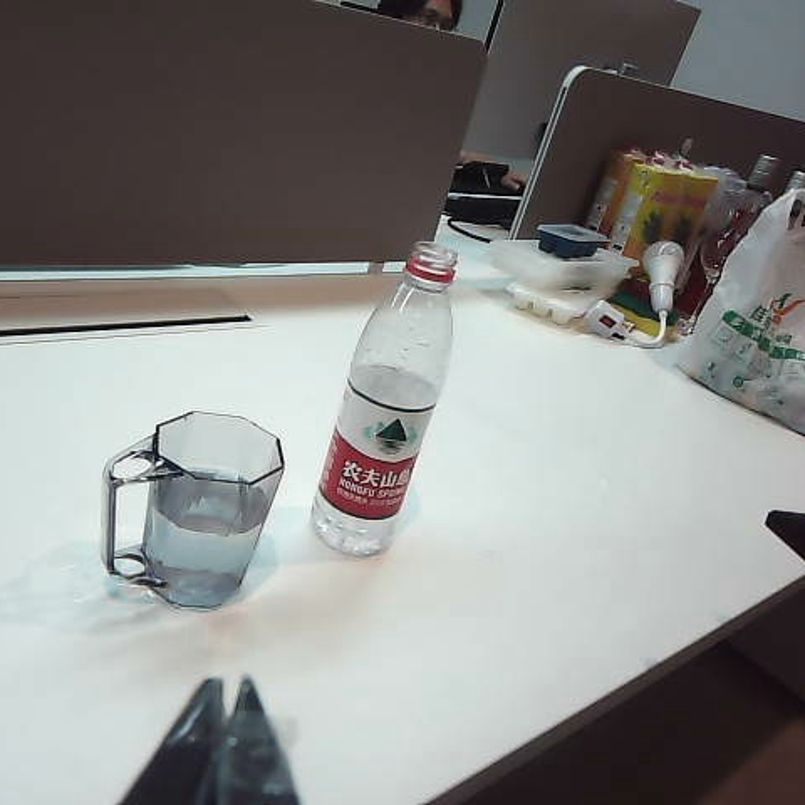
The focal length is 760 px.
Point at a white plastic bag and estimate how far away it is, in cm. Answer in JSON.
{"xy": [755, 347], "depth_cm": 97.9}
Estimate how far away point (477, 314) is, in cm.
113.8
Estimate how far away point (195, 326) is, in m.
0.882
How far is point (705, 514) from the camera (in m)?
0.733
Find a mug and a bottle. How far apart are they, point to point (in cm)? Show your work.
Mug: pixel (215, 468), depth ≈ 48.3 cm
Bottle: pixel (406, 342), depth ≈ 49.7 cm
Offset across the image ≈ 14.8 cm
Depth offset = 49.7 - 48.3 = 1.4 cm
Straight-line distance = sqrt(offset across the image^2 + depth offset^2) = sqrt(14.8^2 + 1.4^2) = 14.9 cm
